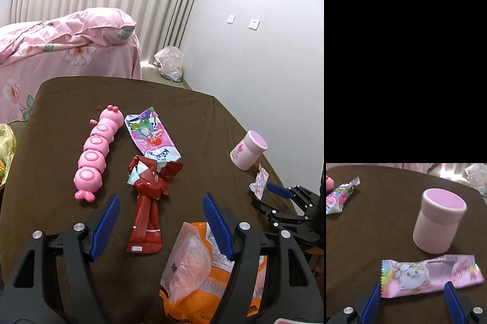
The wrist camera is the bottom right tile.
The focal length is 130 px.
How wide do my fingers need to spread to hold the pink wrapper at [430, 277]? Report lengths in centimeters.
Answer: It's about 3.3 cm across.
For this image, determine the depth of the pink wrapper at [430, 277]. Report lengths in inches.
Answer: Somewhere near 4.9 in.
